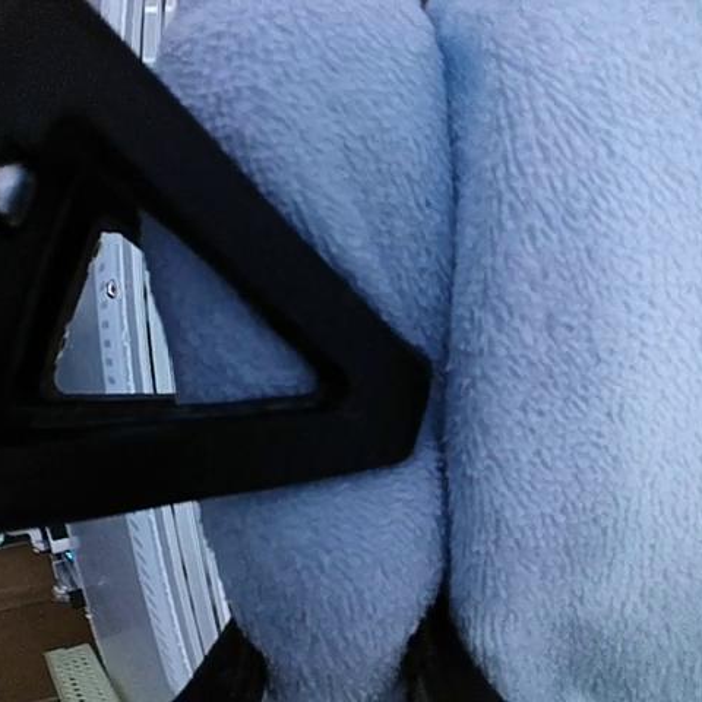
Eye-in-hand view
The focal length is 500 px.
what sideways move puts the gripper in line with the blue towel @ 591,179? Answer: Right by 3.1cm.
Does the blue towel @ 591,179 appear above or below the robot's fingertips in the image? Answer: Above.
